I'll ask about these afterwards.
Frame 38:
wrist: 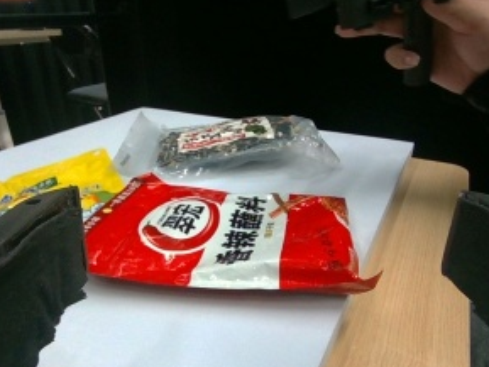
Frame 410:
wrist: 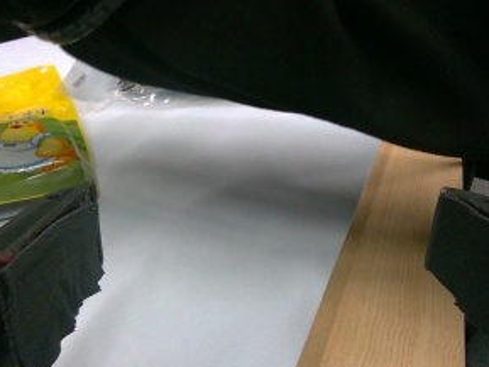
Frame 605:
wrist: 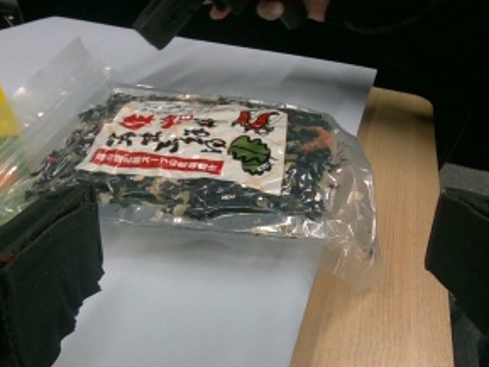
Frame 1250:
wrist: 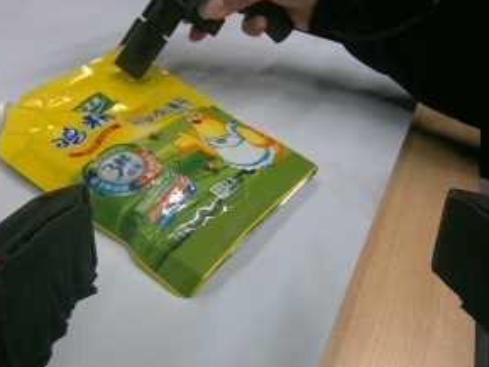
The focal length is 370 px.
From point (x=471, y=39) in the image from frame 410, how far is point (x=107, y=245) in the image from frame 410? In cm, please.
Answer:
19.8
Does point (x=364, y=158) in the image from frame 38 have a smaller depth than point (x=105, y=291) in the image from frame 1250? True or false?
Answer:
false
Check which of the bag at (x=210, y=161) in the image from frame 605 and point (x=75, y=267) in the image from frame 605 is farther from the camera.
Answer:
bag at (x=210, y=161) in the image from frame 605
